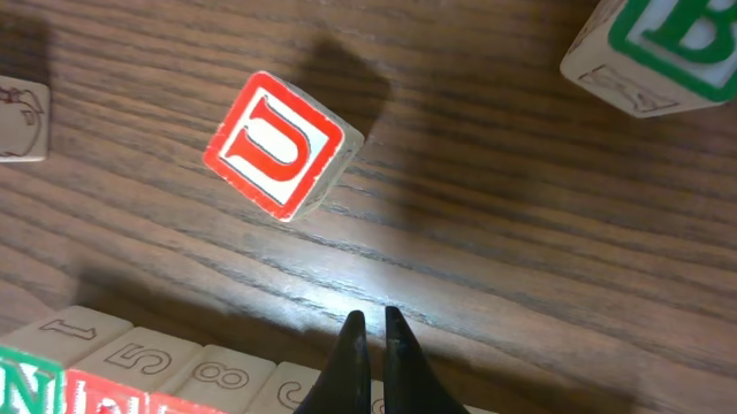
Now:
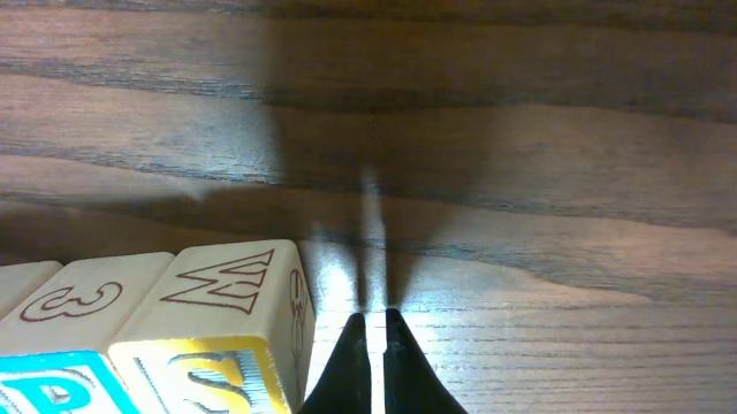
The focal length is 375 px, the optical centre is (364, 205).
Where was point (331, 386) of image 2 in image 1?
on the gripper
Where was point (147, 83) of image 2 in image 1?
[572, 319]
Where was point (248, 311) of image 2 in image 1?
out of view
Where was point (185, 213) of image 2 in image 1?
[549, 400]
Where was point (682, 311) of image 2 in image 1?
out of view
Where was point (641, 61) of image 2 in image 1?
out of view
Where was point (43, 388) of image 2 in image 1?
out of view
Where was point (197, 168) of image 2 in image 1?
[575, 374]
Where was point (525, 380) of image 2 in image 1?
out of view
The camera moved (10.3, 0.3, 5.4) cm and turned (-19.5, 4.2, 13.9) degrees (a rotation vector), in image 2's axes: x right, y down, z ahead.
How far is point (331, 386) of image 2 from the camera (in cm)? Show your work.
Same point in image 1: it moves with the camera, so can't triangulate
Depth ≈ 6.1 cm
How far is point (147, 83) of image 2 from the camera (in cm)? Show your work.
Same point in image 1: (572, 319)
Lens distortion: small
With the camera's turn undone = (572, 319) rotated by (19.5, -4.2, -13.9) degrees = (538, 141)
Parallax in x = 538 - 147 = 391 px
Pixels from centre = 538 - 364 = 174 px
Depth = (focal length · move right - pixels from centre · move ahead) / parallax = (375 · 10.3 - 174 · 5.4) / 391 = (3862.5 - 939.6) / 391 = 2922.9 / 391 = 7.5 cm
